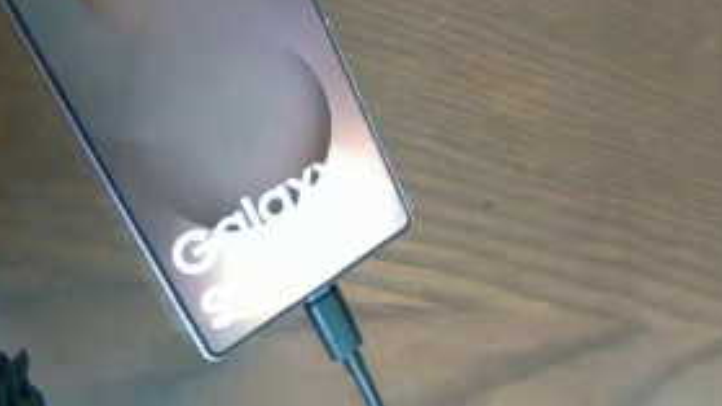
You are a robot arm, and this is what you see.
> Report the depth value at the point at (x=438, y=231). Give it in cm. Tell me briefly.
Maybe 29.8 centimetres.
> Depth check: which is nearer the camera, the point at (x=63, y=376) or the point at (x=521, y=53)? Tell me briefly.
The point at (x=63, y=376), it seems.
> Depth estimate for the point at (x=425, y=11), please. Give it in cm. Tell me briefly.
Roughly 27.9 centimetres.
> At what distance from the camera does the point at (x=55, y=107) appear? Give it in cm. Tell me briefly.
22.9 centimetres, roughly.
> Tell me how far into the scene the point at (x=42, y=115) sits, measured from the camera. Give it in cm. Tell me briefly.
Approximately 22.8 centimetres.
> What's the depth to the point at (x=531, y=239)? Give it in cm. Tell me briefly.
Roughly 32.0 centimetres from the viewpoint.
